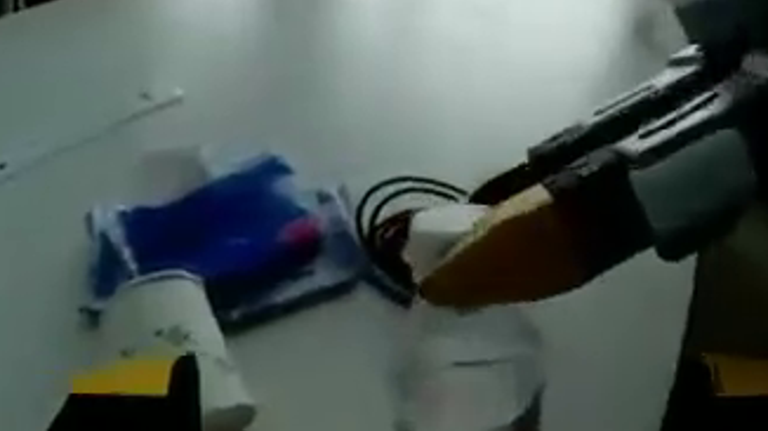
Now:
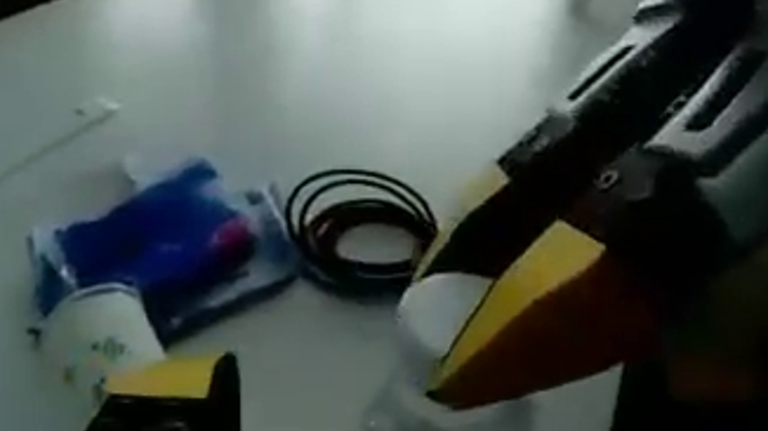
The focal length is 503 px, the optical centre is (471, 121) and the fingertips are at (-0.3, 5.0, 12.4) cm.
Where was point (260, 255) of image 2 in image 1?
[326, 255]
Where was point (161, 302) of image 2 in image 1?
[224, 294]
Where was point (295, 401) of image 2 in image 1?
[351, 402]
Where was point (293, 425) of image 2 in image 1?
[344, 424]
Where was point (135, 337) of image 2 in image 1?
[200, 327]
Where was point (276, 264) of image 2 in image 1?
[342, 266]
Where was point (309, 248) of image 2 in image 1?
[377, 252]
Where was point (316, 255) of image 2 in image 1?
[383, 259]
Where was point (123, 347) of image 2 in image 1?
[188, 335]
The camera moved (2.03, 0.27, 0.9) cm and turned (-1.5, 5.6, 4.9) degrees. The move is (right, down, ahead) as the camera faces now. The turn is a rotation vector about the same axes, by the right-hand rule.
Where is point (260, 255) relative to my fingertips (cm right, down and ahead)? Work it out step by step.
Match in image 1: (326, 255)
Lens distortion: too large to triangulate
Estimated depth ≈ 32.9 cm
Right of the camera ≈ -15.2 cm
Down from the camera ≈ 9.6 cm
From the fingertips = (right, down, depth) - fingertips = (-15.2, 9.6, 32.9) - (-0.3, 5.0, 12.4) = (-14.9, 4.6, 20.5) cm
Between the fingers? no
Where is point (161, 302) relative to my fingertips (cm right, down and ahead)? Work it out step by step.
Match in image 1: (224, 294)
Lens distortion: too large to triangulate
Estimated depth ≈ 27.5 cm
Right of the camera ≈ -20.9 cm
Down from the camera ≈ 12.2 cm
From the fingertips = (right, down, depth) - fingertips = (-20.9, 12.2, 27.5) - (-0.3, 5.0, 12.4) = (-20.6, 7.2, 15.1) cm
Between the fingers? no
